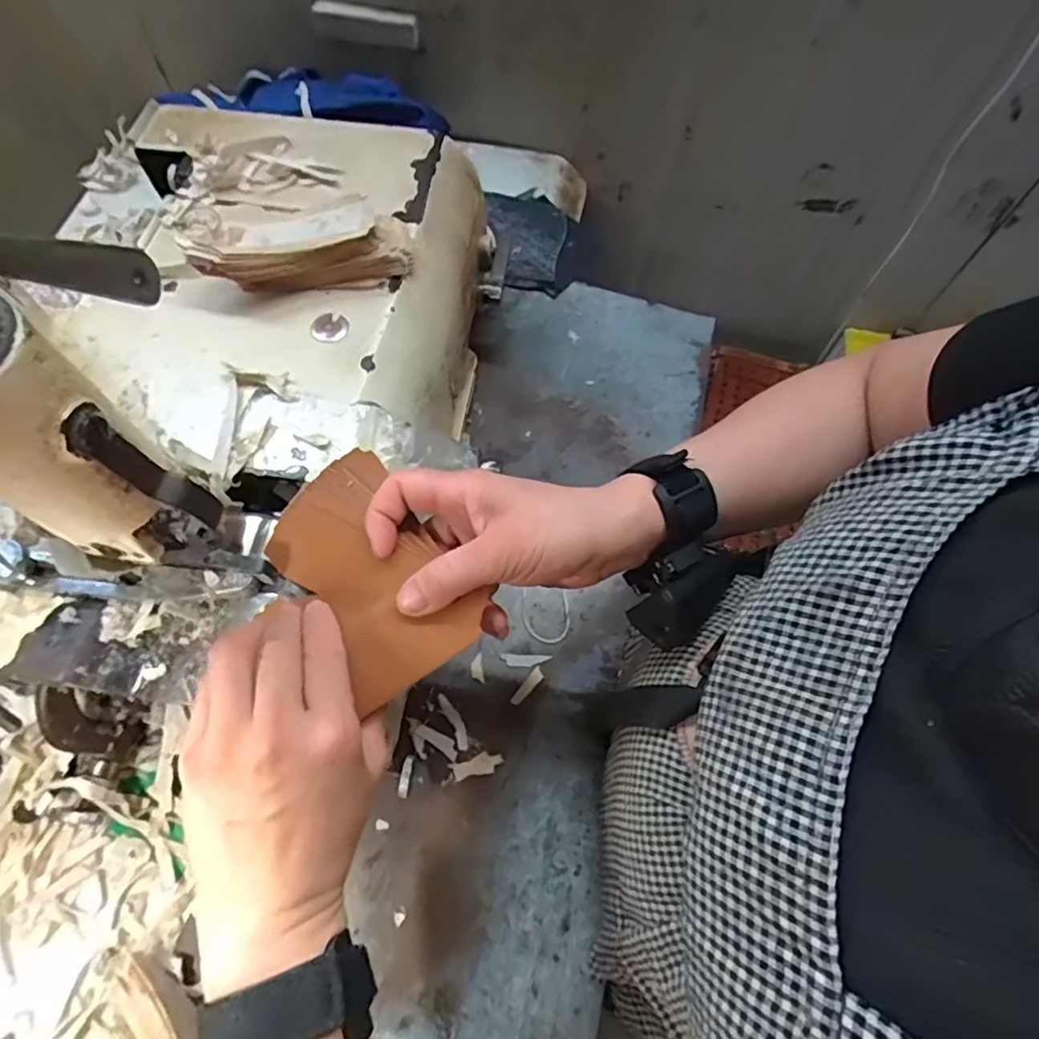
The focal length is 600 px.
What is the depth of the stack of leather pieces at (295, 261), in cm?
39.5
